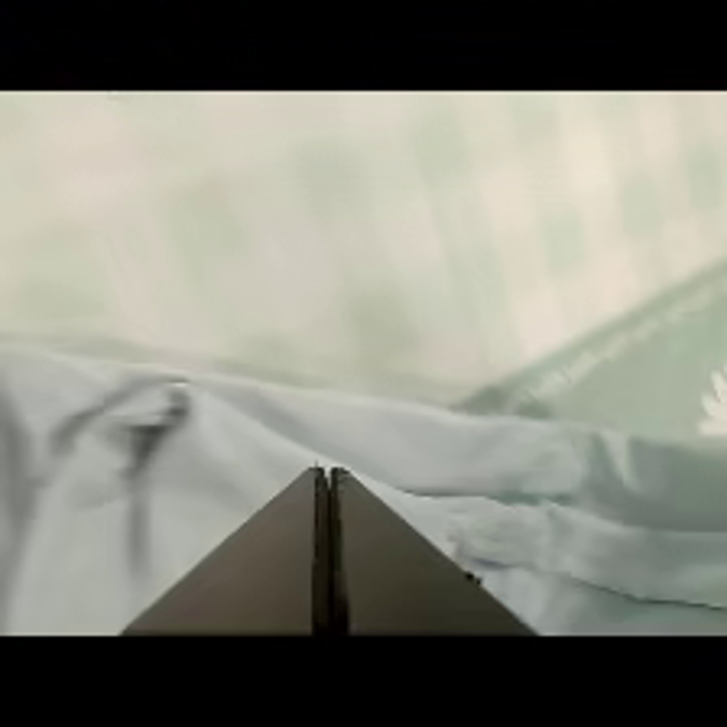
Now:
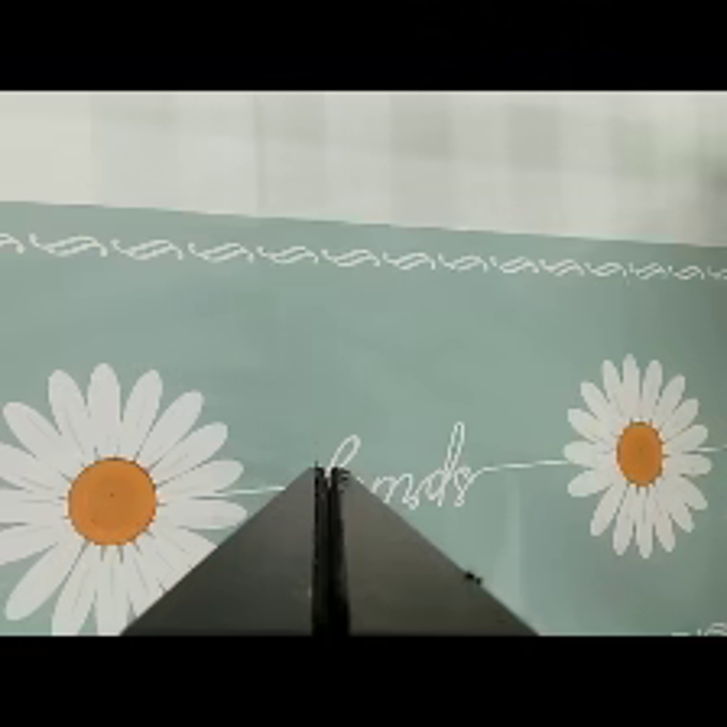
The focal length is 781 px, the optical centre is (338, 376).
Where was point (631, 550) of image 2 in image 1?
out of view
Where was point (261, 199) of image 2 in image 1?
out of view
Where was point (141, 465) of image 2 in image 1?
out of view
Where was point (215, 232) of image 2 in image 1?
out of view
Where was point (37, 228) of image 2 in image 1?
out of view
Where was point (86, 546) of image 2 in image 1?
out of view
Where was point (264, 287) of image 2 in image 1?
out of view
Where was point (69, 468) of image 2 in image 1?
out of view
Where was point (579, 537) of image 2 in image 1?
out of view
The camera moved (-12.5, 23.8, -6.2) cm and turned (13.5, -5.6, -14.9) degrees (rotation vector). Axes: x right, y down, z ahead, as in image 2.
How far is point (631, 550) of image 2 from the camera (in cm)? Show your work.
In image 1: out of view, so can't triangulate
Depth by eye ≈ 46.4 cm
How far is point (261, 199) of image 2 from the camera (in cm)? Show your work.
In image 1: out of view, so can't triangulate
Depth by eye ≈ 39.0 cm
